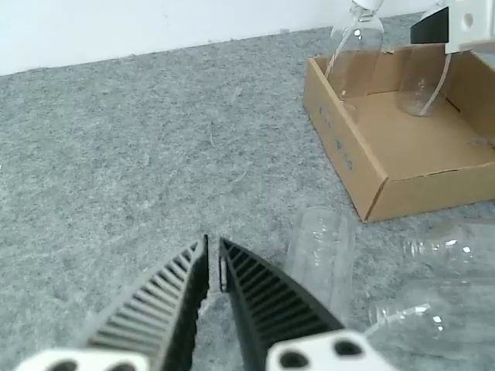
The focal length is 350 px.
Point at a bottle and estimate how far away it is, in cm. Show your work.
Position in the image: (423, 88)
Endpoints: (403, 74), (447, 84)
Apparent span = sqrt((447 - 403)**2 + (84 - 74)**2) = 45 px
Physical span ~ 4.8 cm
Distance from the camera = focal length * physical span / apparent span = 350 * 4.8 / 45 = 37.3 cm
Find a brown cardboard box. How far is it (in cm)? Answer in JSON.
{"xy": [401, 164], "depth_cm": 36.3}
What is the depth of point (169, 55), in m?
0.48
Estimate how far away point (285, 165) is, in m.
0.35
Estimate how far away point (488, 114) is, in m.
0.37
